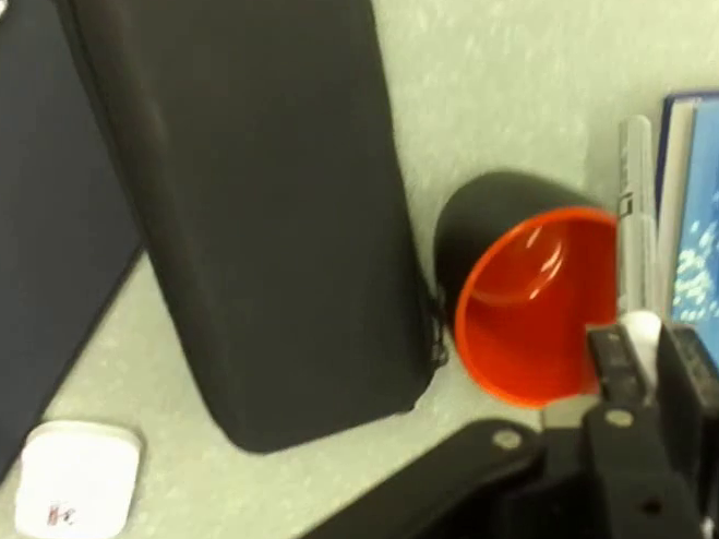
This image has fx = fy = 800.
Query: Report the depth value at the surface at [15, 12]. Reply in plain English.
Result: Relative to the camera, the surface at [15, 12] sits at a depth of 0.32 m.
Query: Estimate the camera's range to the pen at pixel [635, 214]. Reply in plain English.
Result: The z-distance from the camera to the pen at pixel [635, 214] is 0.18 m.
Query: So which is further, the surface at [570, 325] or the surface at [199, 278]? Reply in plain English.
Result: Out of the surface at [570, 325] and the surface at [199, 278], the one further from the camera is the surface at [570, 325].
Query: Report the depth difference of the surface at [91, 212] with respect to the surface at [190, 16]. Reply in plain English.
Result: From the viewpoint, the surface at [91, 212] is farther than the surface at [190, 16] by approximately 0.07 m.
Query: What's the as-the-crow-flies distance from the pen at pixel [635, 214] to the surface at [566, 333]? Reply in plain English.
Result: Straight-line distance, the pen at pixel [635, 214] to the surface at [566, 333]: 0.19 m.
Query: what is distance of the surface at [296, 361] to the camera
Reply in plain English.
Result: Along the camera's viewing axis, the surface at [296, 361] is 0.33 m out.
